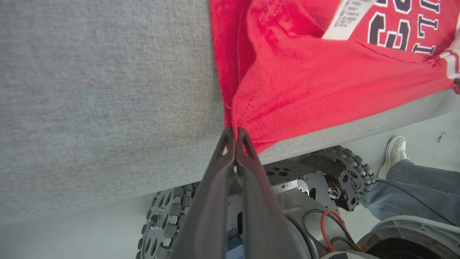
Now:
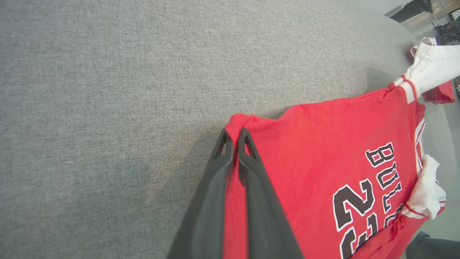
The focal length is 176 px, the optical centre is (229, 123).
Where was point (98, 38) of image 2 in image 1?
out of view
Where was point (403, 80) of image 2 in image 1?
out of view
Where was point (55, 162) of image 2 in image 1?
out of view
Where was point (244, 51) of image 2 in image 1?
out of view
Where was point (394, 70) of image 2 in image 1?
out of view
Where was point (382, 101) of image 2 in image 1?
out of view
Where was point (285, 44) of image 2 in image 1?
out of view
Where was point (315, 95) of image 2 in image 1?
out of view
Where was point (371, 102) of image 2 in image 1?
out of view
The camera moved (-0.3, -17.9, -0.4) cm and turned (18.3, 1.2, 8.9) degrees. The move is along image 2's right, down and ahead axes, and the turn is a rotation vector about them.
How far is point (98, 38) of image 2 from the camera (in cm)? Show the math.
In image 1: out of view, so can't triangulate
Depth by eye ≈ 12.4 cm
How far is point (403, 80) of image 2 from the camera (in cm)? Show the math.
In image 1: out of view, so can't triangulate
Depth by eye ≈ 25.5 cm
